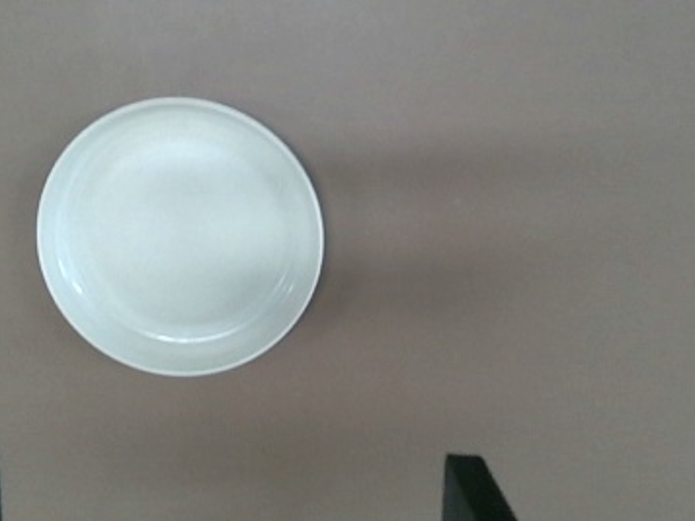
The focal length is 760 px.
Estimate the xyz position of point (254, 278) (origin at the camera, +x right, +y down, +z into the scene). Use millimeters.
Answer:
(-68, 12, 545)

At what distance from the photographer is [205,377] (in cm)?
57.0

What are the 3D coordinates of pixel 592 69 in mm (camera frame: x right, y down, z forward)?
(167, -132, 524)

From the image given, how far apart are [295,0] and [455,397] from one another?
0.31 m

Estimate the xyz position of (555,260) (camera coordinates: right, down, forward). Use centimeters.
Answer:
(14.8, -0.1, 56.0)

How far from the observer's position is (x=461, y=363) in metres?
0.58

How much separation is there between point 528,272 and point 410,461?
17.0 centimetres

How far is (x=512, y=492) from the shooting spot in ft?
2.00

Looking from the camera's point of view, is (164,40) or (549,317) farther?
(549,317)

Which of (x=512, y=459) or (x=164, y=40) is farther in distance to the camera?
(x=512, y=459)

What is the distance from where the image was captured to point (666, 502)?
2.024ft

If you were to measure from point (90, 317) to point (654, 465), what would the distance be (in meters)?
0.44

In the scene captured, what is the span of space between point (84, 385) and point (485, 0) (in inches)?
15.84

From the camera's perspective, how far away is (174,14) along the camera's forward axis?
49.5 centimetres

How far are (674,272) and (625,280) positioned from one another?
0.04 meters

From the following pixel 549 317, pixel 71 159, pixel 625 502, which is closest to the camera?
pixel 71 159

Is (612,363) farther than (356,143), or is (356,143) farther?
(612,363)

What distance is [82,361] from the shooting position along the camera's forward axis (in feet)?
1.84

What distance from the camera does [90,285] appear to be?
1.757 feet

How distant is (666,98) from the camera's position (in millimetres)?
533

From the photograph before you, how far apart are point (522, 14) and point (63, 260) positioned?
36.1cm

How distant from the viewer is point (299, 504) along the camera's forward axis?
603 mm

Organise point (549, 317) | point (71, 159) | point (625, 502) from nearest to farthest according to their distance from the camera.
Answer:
point (71, 159)
point (549, 317)
point (625, 502)
